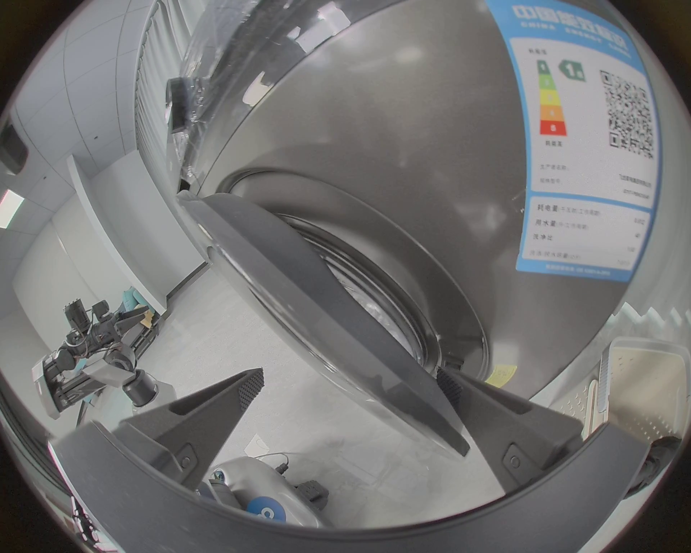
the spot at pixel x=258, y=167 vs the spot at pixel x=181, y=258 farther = the spot at pixel x=181, y=258
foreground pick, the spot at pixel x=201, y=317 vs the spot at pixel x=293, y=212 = the spot at pixel x=293, y=212
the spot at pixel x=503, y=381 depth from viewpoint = 12.2 cm
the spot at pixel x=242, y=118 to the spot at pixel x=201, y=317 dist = 208.8 cm
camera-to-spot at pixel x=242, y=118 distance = 8.7 cm
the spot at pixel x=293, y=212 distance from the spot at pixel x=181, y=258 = 392.1 cm
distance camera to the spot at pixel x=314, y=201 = 11.6 cm
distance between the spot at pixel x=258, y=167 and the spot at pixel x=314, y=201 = 5.1 cm
